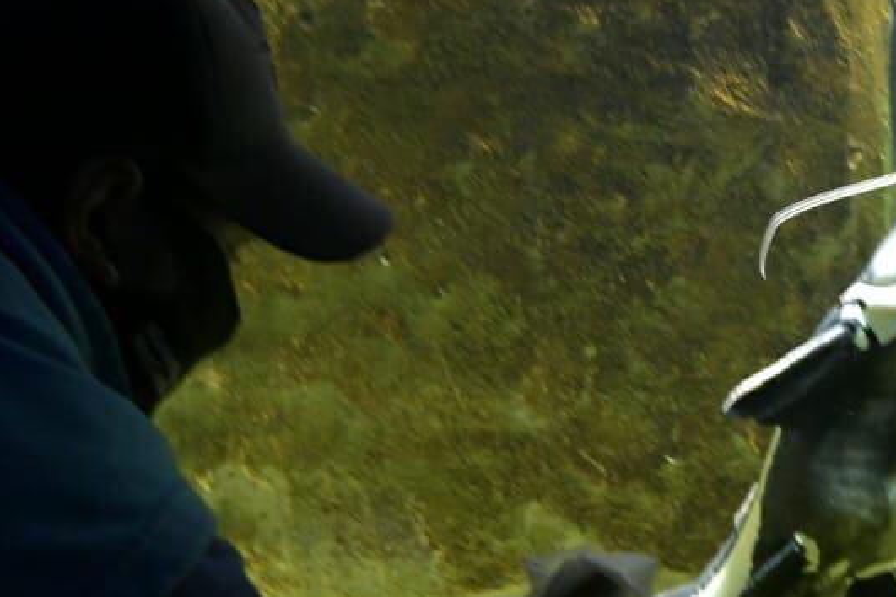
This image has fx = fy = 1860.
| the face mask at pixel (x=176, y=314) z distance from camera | 972 millimeters |
